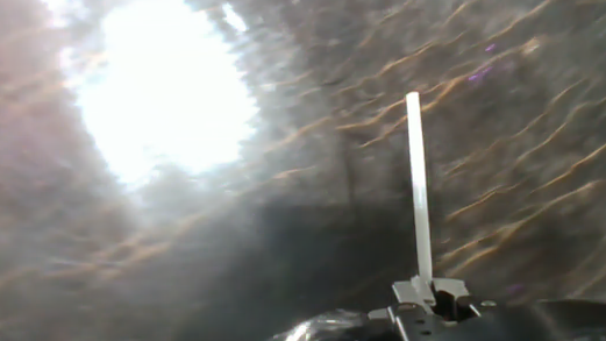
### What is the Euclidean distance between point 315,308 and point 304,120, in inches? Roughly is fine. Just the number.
7

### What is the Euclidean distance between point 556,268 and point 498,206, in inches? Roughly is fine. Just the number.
3

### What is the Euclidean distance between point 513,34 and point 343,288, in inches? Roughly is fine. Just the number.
11

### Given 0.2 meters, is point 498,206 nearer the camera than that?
nope

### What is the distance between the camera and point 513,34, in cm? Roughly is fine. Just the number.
48

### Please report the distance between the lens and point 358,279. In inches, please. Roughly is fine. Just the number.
18

